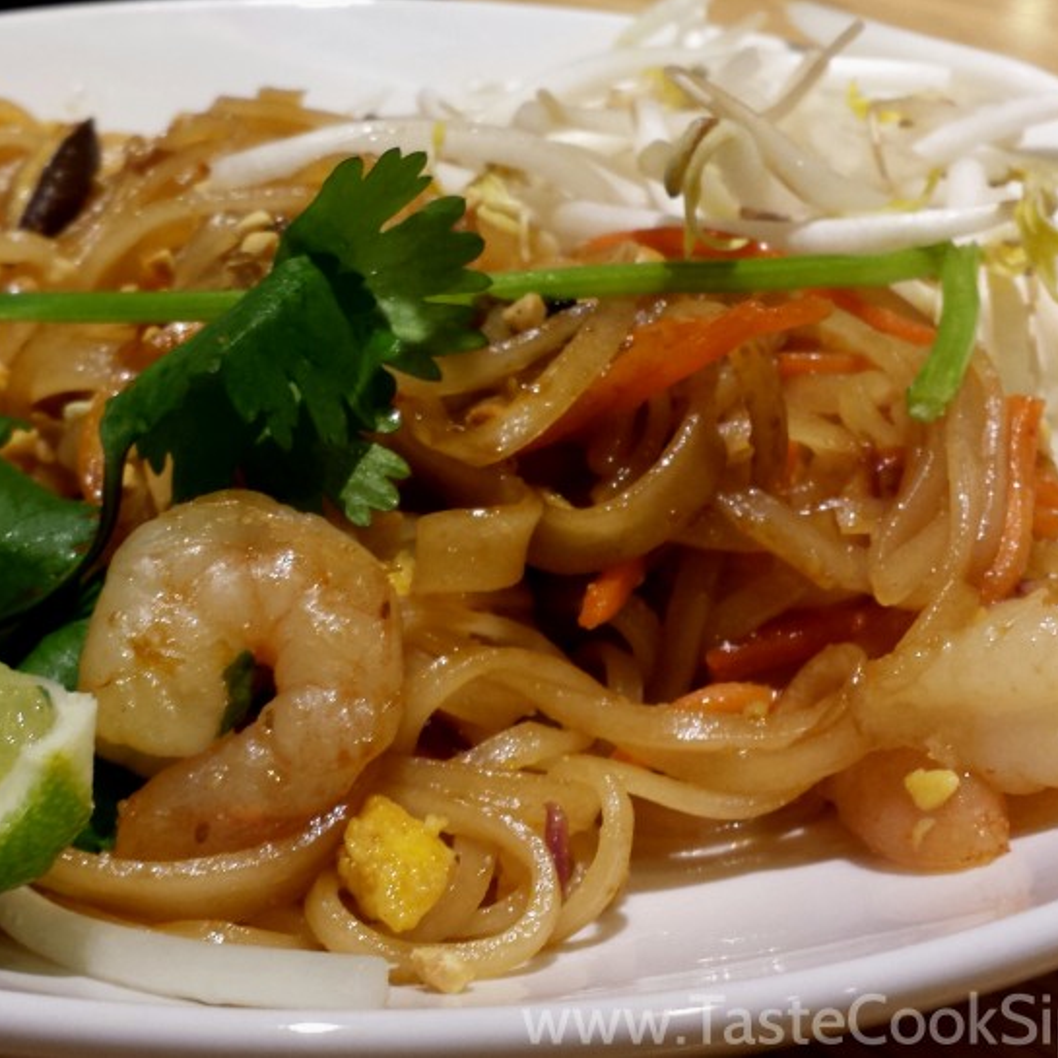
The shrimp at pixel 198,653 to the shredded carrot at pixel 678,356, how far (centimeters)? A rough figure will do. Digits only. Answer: 7
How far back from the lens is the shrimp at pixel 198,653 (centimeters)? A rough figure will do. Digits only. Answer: 29
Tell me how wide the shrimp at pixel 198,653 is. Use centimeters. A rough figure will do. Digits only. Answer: 4
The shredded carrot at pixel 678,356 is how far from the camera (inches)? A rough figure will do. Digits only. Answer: 13
